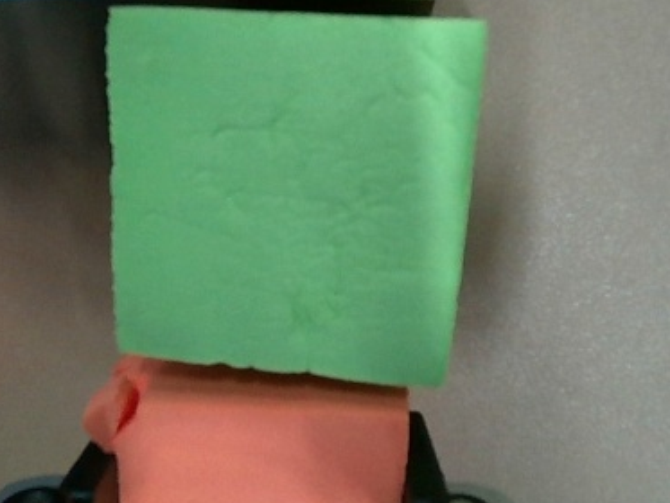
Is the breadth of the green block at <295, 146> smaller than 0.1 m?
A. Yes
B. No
A

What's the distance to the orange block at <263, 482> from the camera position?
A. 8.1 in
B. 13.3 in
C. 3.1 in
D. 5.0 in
D

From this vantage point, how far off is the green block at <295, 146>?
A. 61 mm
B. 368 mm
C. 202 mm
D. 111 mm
D

